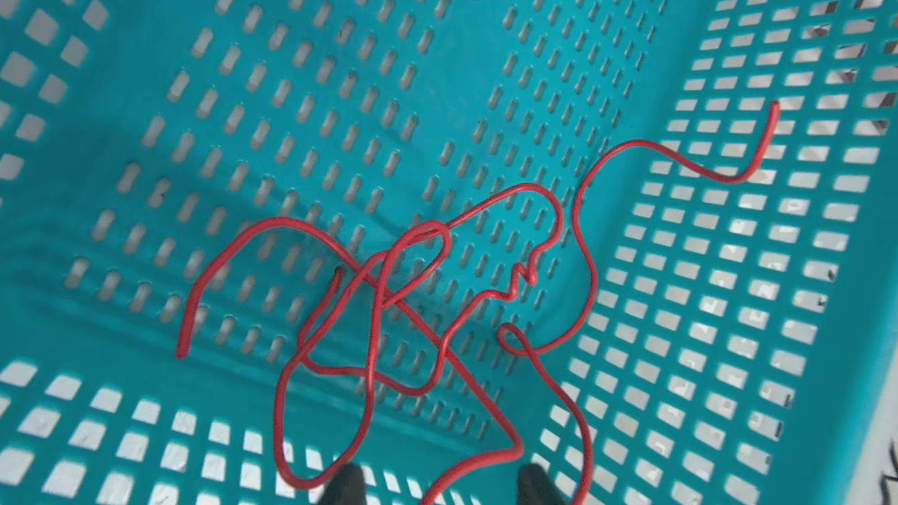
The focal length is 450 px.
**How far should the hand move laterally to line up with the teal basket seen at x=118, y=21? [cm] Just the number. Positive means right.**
-9.6

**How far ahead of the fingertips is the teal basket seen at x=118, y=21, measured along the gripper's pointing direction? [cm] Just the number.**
9.6

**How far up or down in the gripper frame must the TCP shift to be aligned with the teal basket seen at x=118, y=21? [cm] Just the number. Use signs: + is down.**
-7.7

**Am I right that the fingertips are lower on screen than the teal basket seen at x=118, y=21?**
yes

